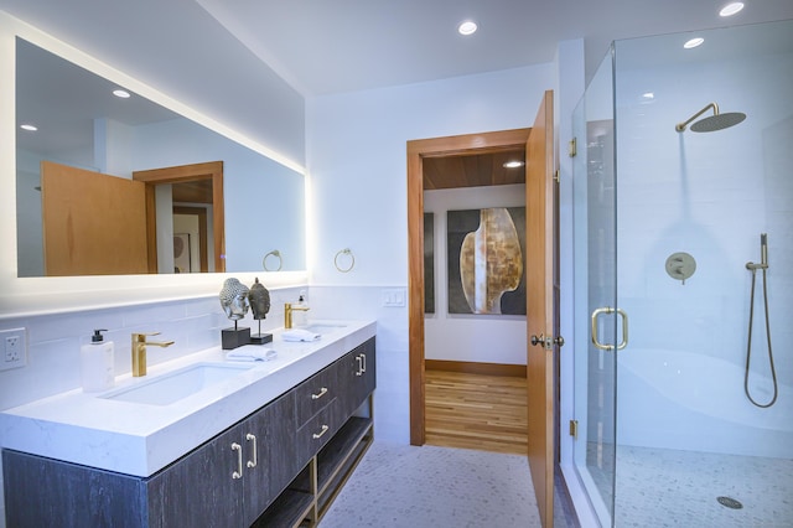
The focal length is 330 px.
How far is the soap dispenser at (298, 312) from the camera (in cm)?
237.3
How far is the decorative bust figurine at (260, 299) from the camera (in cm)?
171.0
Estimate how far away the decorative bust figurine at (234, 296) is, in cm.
162.7
